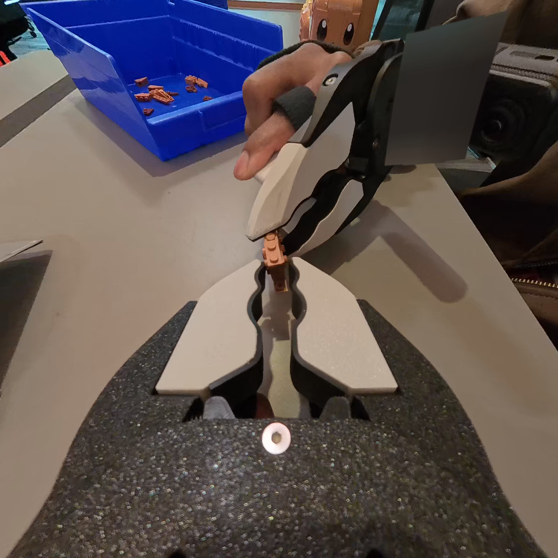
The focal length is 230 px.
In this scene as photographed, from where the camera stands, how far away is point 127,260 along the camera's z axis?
20.9 centimetres

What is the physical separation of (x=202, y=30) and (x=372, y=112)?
415mm

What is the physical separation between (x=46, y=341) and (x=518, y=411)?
0.323m

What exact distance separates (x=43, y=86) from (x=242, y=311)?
0.628 m

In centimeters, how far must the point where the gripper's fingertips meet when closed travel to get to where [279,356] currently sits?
6.8

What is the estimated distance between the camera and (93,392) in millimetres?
149

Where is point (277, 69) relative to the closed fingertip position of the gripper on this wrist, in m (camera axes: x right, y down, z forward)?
(0.000, -0.124, 0.005)

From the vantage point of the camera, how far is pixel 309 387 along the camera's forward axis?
0.072 metres

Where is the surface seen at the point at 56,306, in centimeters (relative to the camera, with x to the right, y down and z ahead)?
(-17.3, 2.1, 18.1)

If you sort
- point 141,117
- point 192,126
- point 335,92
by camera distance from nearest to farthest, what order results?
point 335,92, point 141,117, point 192,126

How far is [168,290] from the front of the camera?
193mm

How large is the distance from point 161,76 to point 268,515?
25.01 inches

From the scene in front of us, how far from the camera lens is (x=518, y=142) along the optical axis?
0.123 m

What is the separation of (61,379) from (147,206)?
17.2 cm

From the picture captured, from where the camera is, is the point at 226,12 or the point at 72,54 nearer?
the point at 72,54

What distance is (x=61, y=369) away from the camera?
6.15 inches

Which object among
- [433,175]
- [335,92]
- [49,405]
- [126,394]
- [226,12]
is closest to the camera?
[126,394]

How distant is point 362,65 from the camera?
0.408ft

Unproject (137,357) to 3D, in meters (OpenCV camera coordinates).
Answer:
(-0.043, 0.024, 0.072)

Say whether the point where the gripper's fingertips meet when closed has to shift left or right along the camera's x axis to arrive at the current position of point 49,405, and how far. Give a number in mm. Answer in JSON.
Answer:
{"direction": "left", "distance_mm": 141}

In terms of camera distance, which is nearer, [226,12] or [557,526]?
[557,526]

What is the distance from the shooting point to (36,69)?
0.460 metres

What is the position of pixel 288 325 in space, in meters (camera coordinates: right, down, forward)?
(0.007, 0.035, 0.180)

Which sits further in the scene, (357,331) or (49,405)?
(49,405)

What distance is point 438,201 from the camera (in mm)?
270

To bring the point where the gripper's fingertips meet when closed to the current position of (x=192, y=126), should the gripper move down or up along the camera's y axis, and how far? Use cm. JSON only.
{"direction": "up", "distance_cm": 17.1}

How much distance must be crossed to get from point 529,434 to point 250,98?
0.900ft
